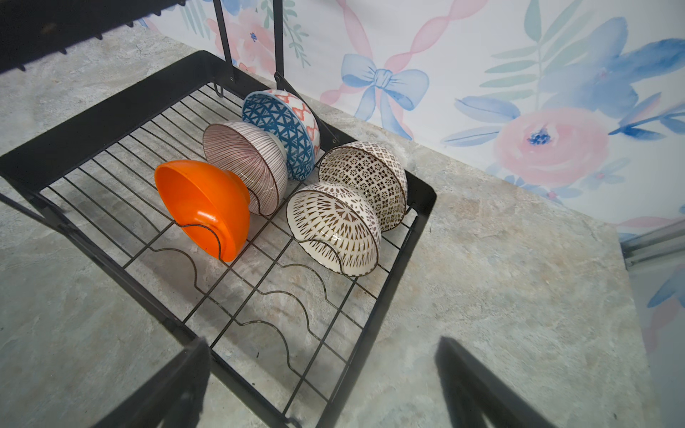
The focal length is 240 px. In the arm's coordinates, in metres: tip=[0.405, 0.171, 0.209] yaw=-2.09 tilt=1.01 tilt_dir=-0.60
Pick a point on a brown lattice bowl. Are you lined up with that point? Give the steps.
Brown lattice bowl: at (358, 164)
Spot straight below the gripper: (297, 362)
Gap right in the picture ≈ 0.052 m
Gap up in the picture ≈ 0.175 m
Picture right, in the arm's axes = (cos(yaw), sin(yaw)) = (cos(-2.09), sin(-2.09)) = (-0.496, -0.868)
Picture up, in the arm's axes = (-sin(yaw), cos(yaw)) = (0.868, -0.496)
Move = gap right × picture right + gap up × picture up = 0.052 × (-0.496, -0.868) + 0.175 × (0.868, -0.496) = (0.126, -0.132) m
New position = tip + move = (0.405, 0.171) + (0.126, -0.132) = (0.531, 0.039) m
Distance to move = √(0.126² + (-0.132)²) = 0.182 m
Lined up (within 0.02 m)? 0.182 ≥ 0.02, so no
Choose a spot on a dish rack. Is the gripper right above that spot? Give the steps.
Dish rack: at (289, 320)
Spot straight below the gripper: (297, 362)
Gap right in the picture ≈ -0.011 m
Gap up in the picture ≈ 0.040 m
Picture right, in the arm's axes = (cos(yaw), sin(yaw)) = (cos(-2.09), sin(-2.09)) = (-0.496, -0.868)
Picture up, in the arm's axes = (-sin(yaw), cos(yaw)) = (0.868, -0.496)
Move = gap right × picture right + gap up × picture up = -0.011 × (-0.496, -0.868) + 0.040 × (0.868, -0.496) = (0.040, -0.010) m
New position = tip + move = (0.405, 0.171) + (0.040, -0.010) = (0.445, 0.161) m
Distance to move = √(0.040² + (-0.010)²) = 0.041 m
Lined up (within 0.02 m)? 0.041 ≥ 0.02, so no
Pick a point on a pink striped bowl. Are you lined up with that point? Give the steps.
Pink striped bowl: at (241, 149)
Spot straight below the gripper: (297, 362)
Gap right in the picture ≈ -0.088 m
Gap up in the picture ≈ 0.224 m
Picture right, in the arm's axes = (cos(yaw), sin(yaw)) = (cos(-2.09), sin(-2.09)) = (-0.496, -0.868)
Picture up, in the arm's axes = (-sin(yaw), cos(yaw)) = (0.868, -0.496)
Move = gap right × picture right + gap up × picture up = -0.088 × (-0.496, -0.868) + 0.224 × (0.868, -0.496) = (0.238, -0.035) m
New position = tip + move = (0.405, 0.171) + (0.238, -0.035) = (0.643, 0.136) m
Distance to move = √(0.238² + (-0.035)²) = 0.241 m
Lined up (within 0.02 m)? 0.241 ≥ 0.02, so no
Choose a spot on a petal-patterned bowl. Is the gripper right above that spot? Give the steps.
Petal-patterned bowl: at (274, 110)
Spot straight below the gripper: (297, 362)
Gap right in the picture ≈ -0.043 m
Gap up in the picture ≈ 0.233 m
Picture right, in the arm's axes = (cos(yaw), sin(yaw)) = (cos(-2.09), sin(-2.09)) = (-0.496, -0.868)
Picture up, in the arm's axes = (-sin(yaw), cos(yaw)) = (0.868, -0.496)
Move = gap right × picture right + gap up × picture up = -0.043 × (-0.496, -0.868) + 0.233 × (0.868, -0.496) = (0.224, -0.078) m
New position = tip + move = (0.405, 0.171) + (0.224, -0.078) = (0.629, 0.093) m
Distance to move = √(0.224² + (-0.078)²) = 0.237 m
Lined up (within 0.02 m)? 0.237 ≥ 0.02, so no
